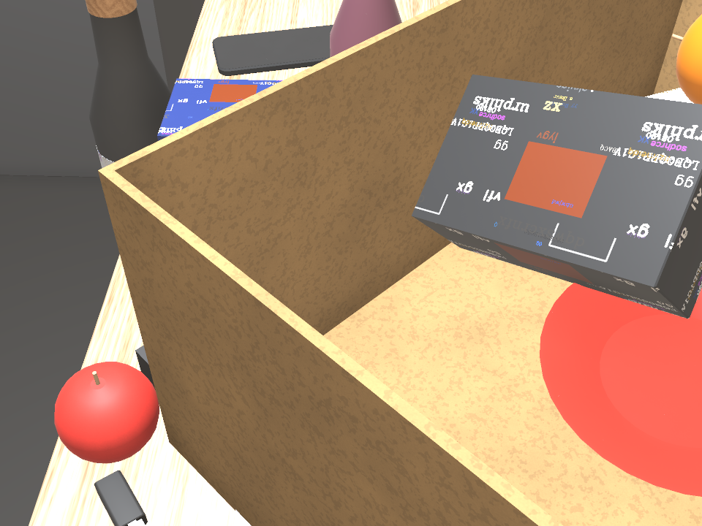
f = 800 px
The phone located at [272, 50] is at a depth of eighty-seven centimetres.
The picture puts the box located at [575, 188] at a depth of forty-two centimetres.
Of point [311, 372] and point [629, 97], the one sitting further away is point [629, 97].
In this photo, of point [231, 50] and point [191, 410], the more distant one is point [231, 50].
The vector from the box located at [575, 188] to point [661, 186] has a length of four centimetres.
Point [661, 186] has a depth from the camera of thirty-nine centimetres.
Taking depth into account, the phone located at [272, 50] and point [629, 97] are fifty-three centimetres apart.
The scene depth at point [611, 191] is forty-one centimetres.
